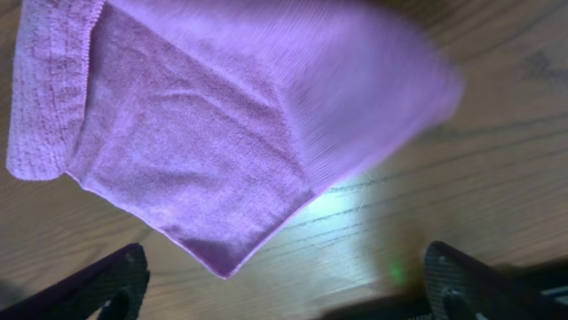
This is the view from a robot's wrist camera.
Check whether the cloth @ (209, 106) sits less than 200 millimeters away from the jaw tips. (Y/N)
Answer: Y
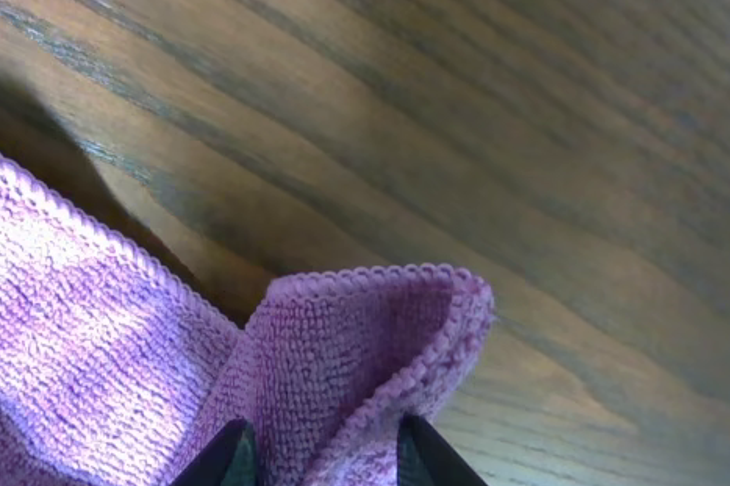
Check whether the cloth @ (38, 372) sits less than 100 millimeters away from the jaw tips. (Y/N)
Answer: Y
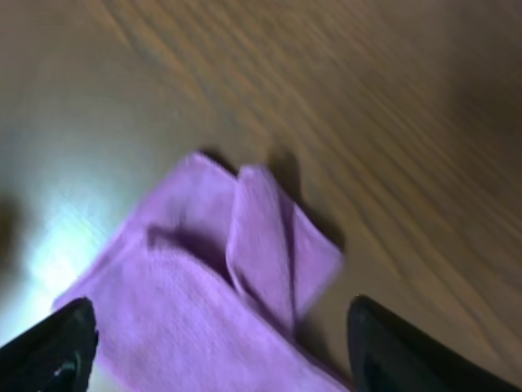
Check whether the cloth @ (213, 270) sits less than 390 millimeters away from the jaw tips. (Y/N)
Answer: Y
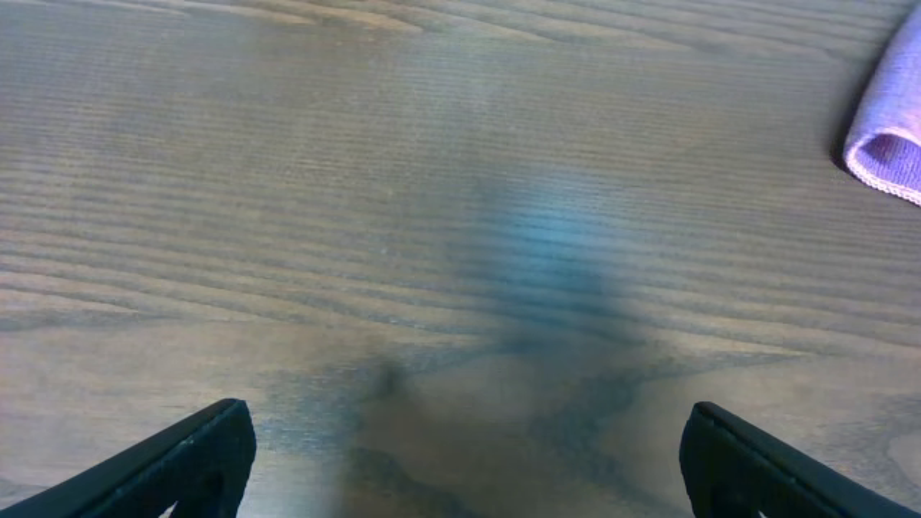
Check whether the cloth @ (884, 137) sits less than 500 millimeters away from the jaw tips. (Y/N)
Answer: Y
